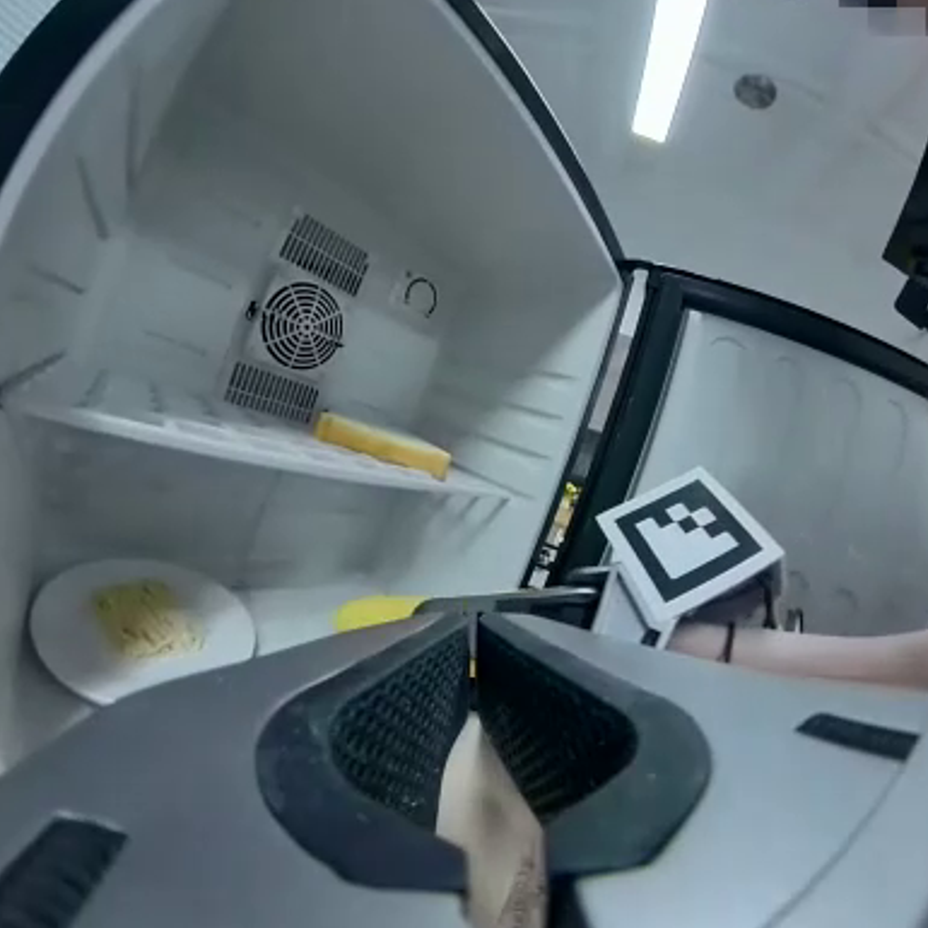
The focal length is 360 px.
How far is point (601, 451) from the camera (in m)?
0.301
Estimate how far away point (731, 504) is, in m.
0.145
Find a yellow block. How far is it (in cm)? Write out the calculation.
Position in the image: (391, 447)
Opposite edges: (320, 422), (450, 466)
Size in the image = √((450 - 320)² + (466 - 422)²) = 137 px
Physical size ≈ 10.5 cm
Depth = focal length · physical size / size in the image = 360 · 10.5 / 137 = 27.6 cm
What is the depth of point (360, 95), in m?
0.174
